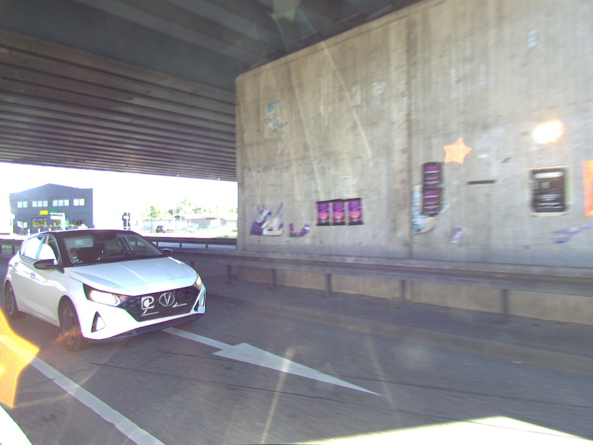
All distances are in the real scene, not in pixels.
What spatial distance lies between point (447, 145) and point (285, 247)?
141 inches

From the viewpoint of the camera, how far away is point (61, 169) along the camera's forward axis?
22012 mm

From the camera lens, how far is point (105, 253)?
20.8 feet

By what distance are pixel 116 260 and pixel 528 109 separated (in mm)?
6047

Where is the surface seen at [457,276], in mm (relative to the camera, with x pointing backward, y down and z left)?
(-4736, 656, -2025)

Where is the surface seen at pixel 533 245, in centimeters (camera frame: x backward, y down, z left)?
(-503, 29, -313)

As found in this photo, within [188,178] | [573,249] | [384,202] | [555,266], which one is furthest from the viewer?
[188,178]

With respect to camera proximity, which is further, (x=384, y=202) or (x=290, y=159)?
(x=290, y=159)

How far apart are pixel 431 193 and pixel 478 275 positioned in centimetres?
163

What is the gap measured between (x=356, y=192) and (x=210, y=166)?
1708cm

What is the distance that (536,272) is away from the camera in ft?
14.2

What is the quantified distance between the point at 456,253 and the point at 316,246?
2535 mm

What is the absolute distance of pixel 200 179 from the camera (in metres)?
28.1

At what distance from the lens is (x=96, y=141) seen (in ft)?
51.4

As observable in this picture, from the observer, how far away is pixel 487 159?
17.8ft

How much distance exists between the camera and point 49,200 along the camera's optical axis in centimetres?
6056

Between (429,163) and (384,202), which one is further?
(384,202)

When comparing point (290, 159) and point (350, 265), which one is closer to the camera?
point (350, 265)

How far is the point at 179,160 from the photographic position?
67.8 feet

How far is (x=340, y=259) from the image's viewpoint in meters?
5.79

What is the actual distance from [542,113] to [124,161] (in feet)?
65.0

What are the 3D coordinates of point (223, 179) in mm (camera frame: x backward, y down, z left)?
(-28496, -3234, 5707)

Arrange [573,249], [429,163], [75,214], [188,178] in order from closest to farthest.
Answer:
[573,249], [429,163], [188,178], [75,214]
